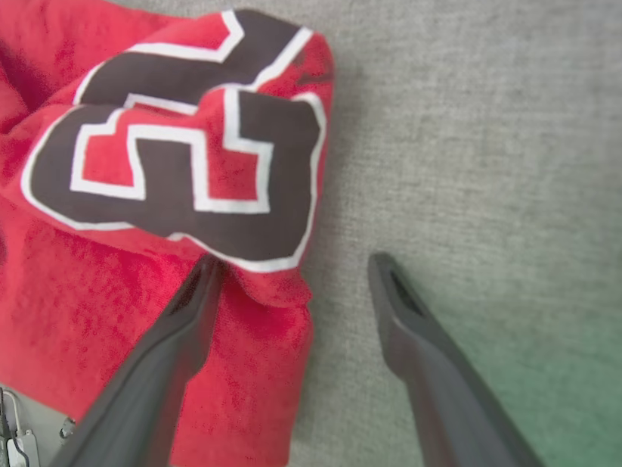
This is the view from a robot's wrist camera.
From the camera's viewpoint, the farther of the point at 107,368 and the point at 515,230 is the point at 107,368.
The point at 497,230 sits 3 in from the camera.
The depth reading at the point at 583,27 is 3 in.
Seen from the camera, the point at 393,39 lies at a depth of 4 in.
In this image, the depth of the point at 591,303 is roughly 3 in.
